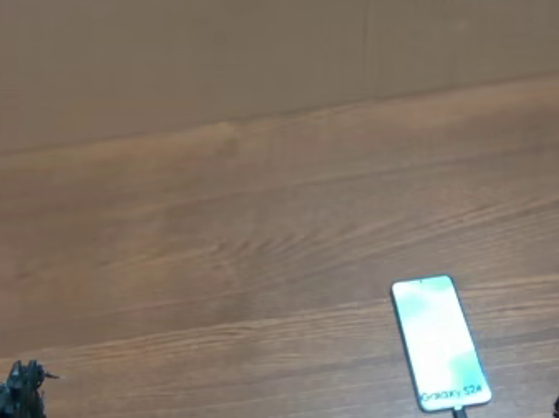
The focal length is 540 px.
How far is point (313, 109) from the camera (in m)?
0.897
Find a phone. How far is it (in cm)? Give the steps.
Position in the image: (434, 331)
Endpoints: (425, 278), (457, 408)
Apparent size = √((457 − 425)² + (408 − 278)²) = 134 px
Actual size ≈ 15.8 cm
Distance = focal length × actual size ÷ apparent size = 540 × 15.8 ÷ 134 = 63.7 cm
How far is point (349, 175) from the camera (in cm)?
79.4
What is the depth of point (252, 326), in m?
0.646
